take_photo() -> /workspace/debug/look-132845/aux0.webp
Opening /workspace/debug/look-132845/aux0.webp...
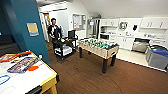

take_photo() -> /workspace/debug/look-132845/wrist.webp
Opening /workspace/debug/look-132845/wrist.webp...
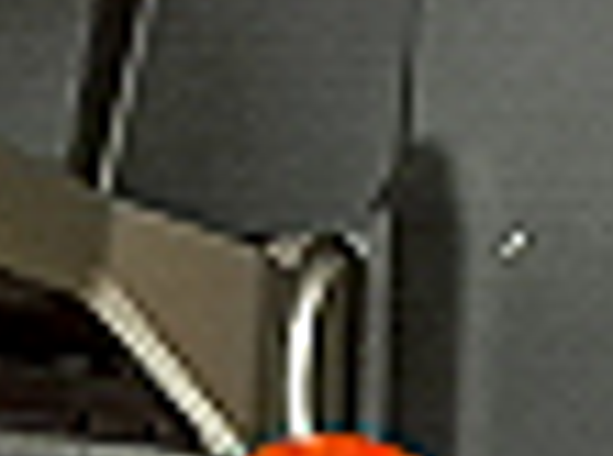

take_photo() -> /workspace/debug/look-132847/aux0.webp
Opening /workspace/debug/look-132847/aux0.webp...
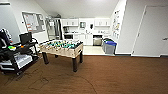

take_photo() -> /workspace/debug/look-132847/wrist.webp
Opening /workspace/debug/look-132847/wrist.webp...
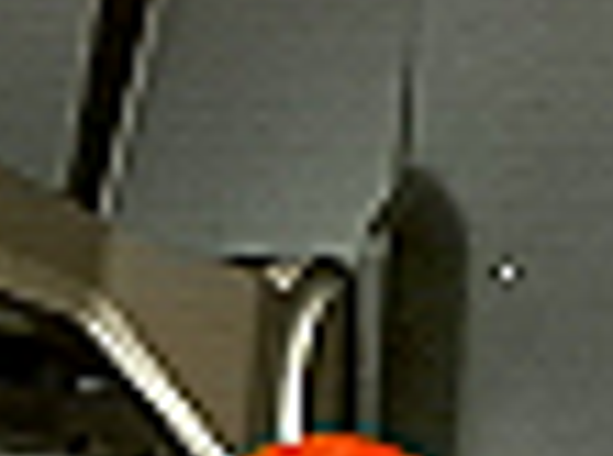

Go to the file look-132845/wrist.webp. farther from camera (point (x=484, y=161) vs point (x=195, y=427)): Point (x=484, y=161)
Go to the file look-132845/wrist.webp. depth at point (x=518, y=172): 44.1 cm
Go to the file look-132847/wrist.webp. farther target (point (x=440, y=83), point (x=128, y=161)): Point (x=128, y=161)
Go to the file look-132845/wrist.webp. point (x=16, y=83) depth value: 57.9 cm
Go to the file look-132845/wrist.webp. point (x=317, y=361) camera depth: 37.1 cm
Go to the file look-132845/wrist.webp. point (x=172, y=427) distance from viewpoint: 34.3 cm
